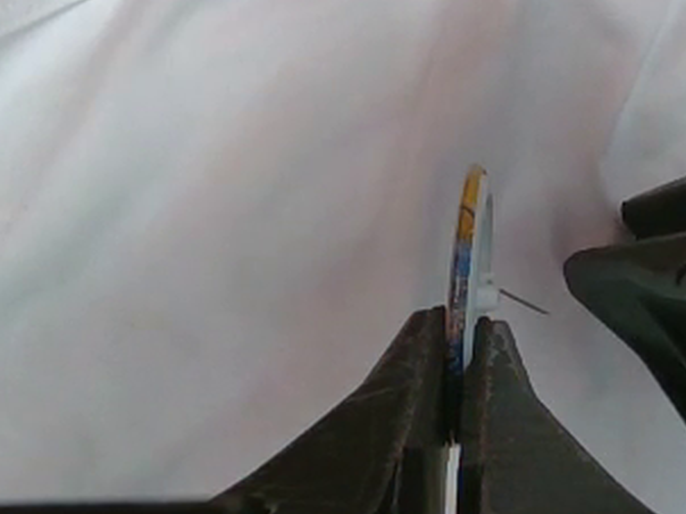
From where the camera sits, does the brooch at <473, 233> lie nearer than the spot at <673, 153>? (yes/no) yes
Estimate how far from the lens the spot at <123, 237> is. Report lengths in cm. 20.7 centimeters
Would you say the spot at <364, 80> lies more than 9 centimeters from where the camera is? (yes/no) yes
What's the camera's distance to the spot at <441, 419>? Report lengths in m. 0.101 meters
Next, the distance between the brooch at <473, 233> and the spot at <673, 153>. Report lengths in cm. 12.7 centimeters
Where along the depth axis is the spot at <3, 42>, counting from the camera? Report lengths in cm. 19.8 centimeters
